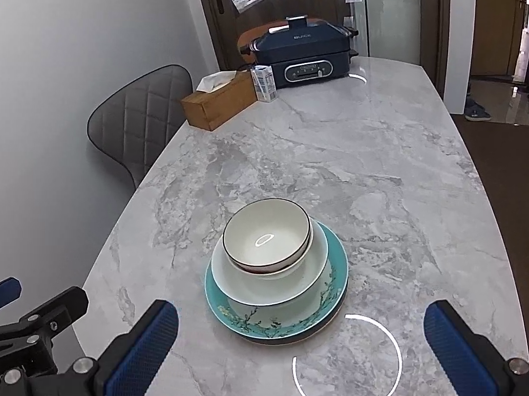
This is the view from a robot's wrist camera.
Q: Set the gripper width for the bowl located at (267,236): how wide is it? Roughly is fine.
A: 11 cm
Q: What depth does the camera see the teal plate located at (264,324) at? Roughly is fine.
A: 38 cm
Q: At what distance from the camera does the bowl located at (267,236) appear? Roughly is fine.
A: 39 cm
Q: Give the 3D distance separating the bowl located at (267,236) and the teal plate located at (264,324). Roughly is fine.
A: 12 cm
